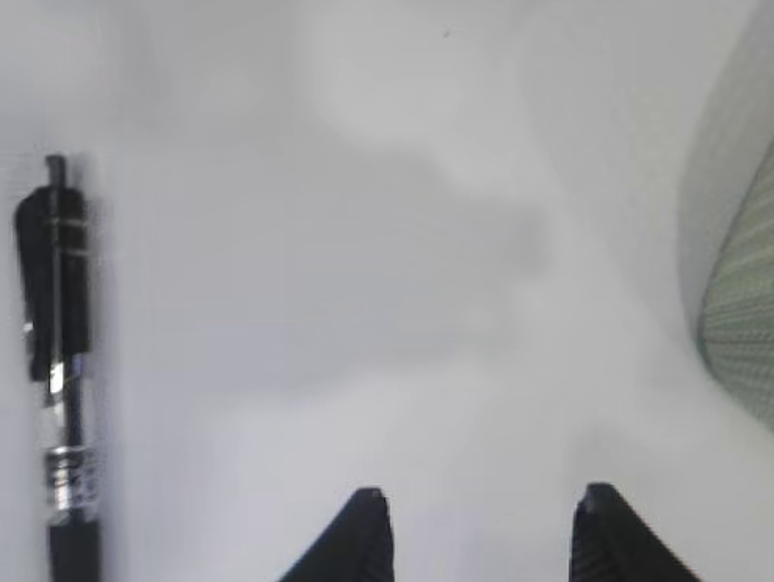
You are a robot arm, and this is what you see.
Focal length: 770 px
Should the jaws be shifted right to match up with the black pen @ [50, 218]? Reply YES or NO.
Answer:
NO.
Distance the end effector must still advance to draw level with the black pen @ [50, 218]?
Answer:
9.1 cm.
